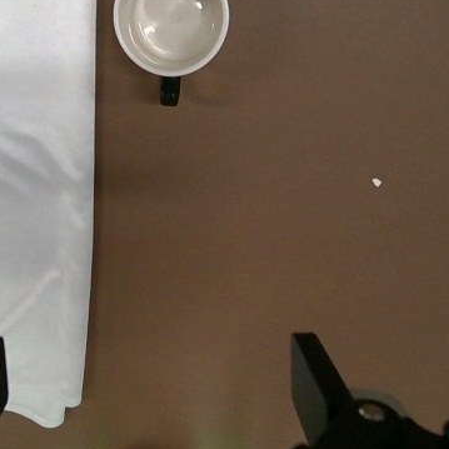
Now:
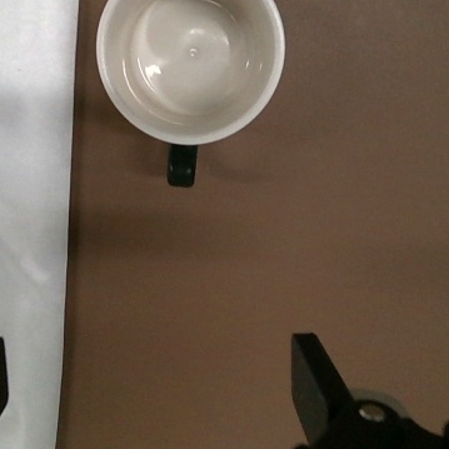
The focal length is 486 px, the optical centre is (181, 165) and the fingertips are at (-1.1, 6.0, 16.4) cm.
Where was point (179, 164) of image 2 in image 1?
[167, 90]
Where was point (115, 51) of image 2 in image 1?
[124, 18]
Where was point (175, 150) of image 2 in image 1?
[164, 81]
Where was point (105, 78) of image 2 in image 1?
[119, 36]
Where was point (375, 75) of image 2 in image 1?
[300, 29]
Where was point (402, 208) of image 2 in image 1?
[322, 121]
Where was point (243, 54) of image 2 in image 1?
[210, 16]
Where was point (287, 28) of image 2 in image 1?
out of view
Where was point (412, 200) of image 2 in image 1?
[329, 115]
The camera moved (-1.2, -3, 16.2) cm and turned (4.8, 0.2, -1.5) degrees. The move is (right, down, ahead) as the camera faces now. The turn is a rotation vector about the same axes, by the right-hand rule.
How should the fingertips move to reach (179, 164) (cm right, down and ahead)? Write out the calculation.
Same point in image 1: (167, 90)
Lens distortion: small
With the camera's turn undone = (167, 90) rotated by (-4.8, -0.2, 1.5) degrees = (167, 131)
Shift in y = 131 - 164 = -33 px
Pixels from centre = 131 - 165 = -34 px
Depth = (focal length * move down - pixels from centre * move ahead) / shift = (486 * (-3) - (-34) * 16.2) / (-33) = (-1458 - (-550.8)) / (-33) = -907.2 / (-33) = 27.5 cm
Right of the camera = (x - centre x) * depth / focal length = (179 - 181) * 27.5 / 486 = -0.1 cm
Down from the camera = (y - centre y) * depth / focal length = (164 - 165) * 27.5 / 486 = -0.1 cm
From the fingertips = (right, down, depth) - fingertips = (-0.1, -0.1, 27.5) - (-1.1, 6.0, 16.4) = (1.0, -6.1, 11.1) cm
Between the fingers? no
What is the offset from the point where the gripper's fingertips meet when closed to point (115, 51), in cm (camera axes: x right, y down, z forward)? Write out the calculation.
Same point in image 1: (124, 18)
Lens distortion: small, but the shift is too small to rely on once the turn is undone
Depth: about 27.6 cm
Right of the camera = (x - centre x) * depth / focal length = (115 - 181) * 27.6 / 486 = -3.7 cm
Down from the camera = (y - centre y) * depth / focal length = (51 - 165) * 27.6 / 486 = -6.5 cm
From the fingertips = (right, down, depth) - fingertips = (-3.7, -6.5, 27.6) - (-1.1, 6.0, 16.4) = (-2.6, -12.5, 11.2) cm
Between the fingers? no
